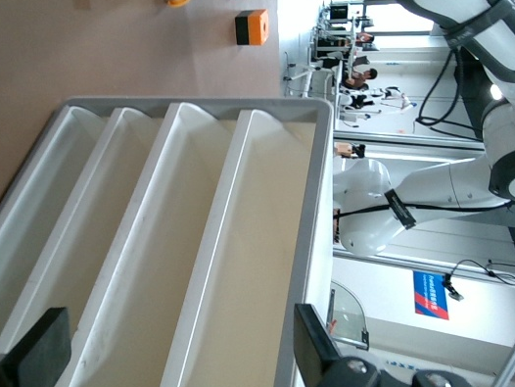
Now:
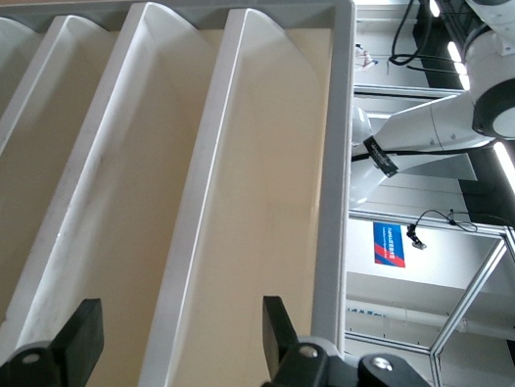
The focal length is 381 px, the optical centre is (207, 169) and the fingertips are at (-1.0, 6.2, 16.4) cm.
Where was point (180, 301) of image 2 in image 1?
[192, 325]
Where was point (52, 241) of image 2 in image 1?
[109, 278]
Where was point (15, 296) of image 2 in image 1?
[83, 314]
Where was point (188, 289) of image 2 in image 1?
[198, 320]
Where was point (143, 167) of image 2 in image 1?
[173, 224]
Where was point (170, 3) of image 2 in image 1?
[198, 102]
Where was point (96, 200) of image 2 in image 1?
[139, 249]
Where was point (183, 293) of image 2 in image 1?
[194, 320]
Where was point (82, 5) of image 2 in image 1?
[134, 99]
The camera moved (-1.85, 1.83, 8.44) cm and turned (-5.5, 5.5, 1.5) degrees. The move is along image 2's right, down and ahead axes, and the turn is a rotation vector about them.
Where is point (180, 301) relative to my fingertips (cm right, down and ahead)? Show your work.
In image 1: (192, 325)
Lens distortion: small
Corrected for the turn = (192, 325) rotated by (5.5, -5.5, -1.5) degrees = (160, 286)
Disparity in x = 160 − 180 = -20 px
Pixels from centre = 160 − 207 = -47 px
Depth = (focal length × move right − pixels from centre × move ahead) / disparity = (381 × (-1.85) − (-47) × 8.44) / (-20) = (-704.85 − (-396.68)) / (-20) = -308.17 / (-20) = 15.4 cm
Right of the camera = (x − centre x) × depth / focal length = (180 − 207) × 15.4 / 381 = -1.1 cm
Down from the camera = (y − centre y) × depth / focal length = (301 − 169) × 15.4 / 381 = 5.3 cm
From the fingertips = (right, down, depth) − fingertips = (-1.1, 5.3, 15.4) − (-1.0, 6.2, 16.4) = (-0.1, -0.9, -1.0) cm
Between the fingers? yes
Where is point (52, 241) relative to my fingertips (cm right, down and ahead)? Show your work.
In image 1: (109, 278)
Lens distortion: small
Corrected for the turn = (109, 278) rotated by (5.5, -5.5, -1.5) degrees = (74, 245)
Disparity in x = 74 − 52 = 22 px
Pixels from centre = 74 − 207 = -133 px
Depth = (focal length × move right − pixels from centre × move ahead) / disparity = (381 × (-1.85) − (-133) × 8.44) / 22 = (-704.85 − (-1122.52)) / 22 = 417.67 / 22 = 19.0 cm
Right of the camera = (x − centre x) × depth / focal length = (52 − 207) × 19.0 / 381 = -7.7 cm
Down from the camera = (y − centre y) × depth / focal length = (241 − 169) × 19.0 / 381 = 3.6 cm
From the fingertips = (right, down, depth) − fingertips = (-7.7, 3.6, 19.0) − (-1.0, 6.2, 16.4) = (-6.7, -2.6, 2.6) cm
Between the fingers? no
